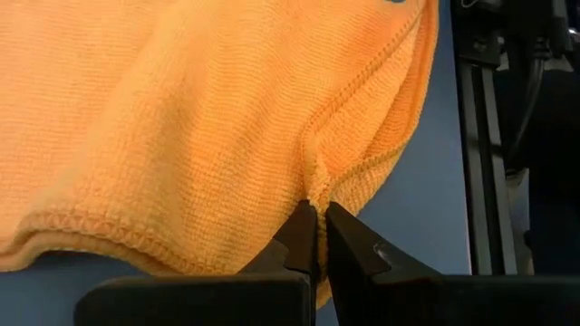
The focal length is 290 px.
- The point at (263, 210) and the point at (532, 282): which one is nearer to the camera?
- The point at (532, 282).
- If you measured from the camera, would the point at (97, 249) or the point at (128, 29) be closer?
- The point at (97, 249).
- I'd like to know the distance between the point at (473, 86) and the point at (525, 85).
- 26 mm.
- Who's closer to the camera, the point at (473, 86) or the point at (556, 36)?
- The point at (556, 36).
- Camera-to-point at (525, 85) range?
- 126 mm.
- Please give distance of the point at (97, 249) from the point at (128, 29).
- 89 mm.
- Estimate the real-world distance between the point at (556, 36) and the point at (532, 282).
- 129 mm.
